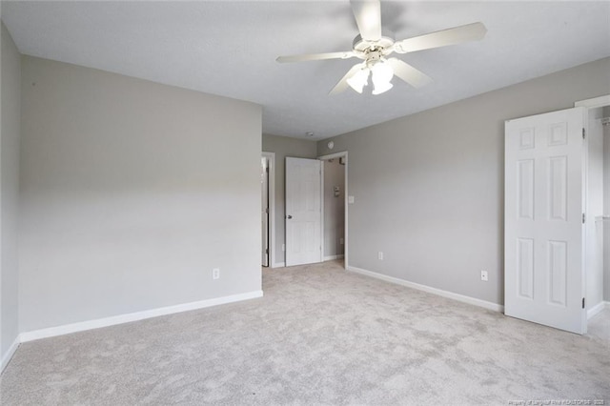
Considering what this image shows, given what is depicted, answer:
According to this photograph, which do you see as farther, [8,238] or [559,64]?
[559,64]

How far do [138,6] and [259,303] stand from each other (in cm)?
294

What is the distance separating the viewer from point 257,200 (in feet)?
12.3

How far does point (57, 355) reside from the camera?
226cm

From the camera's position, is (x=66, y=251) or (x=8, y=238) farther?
(x=66, y=251)

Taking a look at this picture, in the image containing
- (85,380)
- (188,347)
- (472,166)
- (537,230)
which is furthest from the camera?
(472,166)

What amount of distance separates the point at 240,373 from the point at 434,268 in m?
2.79

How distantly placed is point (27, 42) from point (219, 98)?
164 centimetres

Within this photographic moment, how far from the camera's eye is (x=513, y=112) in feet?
10.1

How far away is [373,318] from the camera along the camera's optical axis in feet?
9.80

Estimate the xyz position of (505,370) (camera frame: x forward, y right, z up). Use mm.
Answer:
(2066, 1397, -1165)

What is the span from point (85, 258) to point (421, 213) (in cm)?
384

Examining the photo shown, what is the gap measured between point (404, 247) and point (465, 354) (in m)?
2.02

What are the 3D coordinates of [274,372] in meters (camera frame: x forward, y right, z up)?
(2.06, -0.21, -1.17)

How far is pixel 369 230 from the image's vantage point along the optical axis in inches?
189

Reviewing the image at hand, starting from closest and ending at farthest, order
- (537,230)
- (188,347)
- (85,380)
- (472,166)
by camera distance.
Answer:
(85,380)
(188,347)
(537,230)
(472,166)

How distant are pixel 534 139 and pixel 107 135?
4131 millimetres

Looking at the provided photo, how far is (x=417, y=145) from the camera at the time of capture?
4039mm

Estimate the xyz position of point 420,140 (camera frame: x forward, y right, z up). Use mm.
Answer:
(4004, 1562, 842)

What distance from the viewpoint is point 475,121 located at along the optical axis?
342 cm

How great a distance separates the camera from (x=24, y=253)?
249cm

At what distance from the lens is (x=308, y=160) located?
5660 mm

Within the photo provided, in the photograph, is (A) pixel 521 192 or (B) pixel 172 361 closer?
(B) pixel 172 361
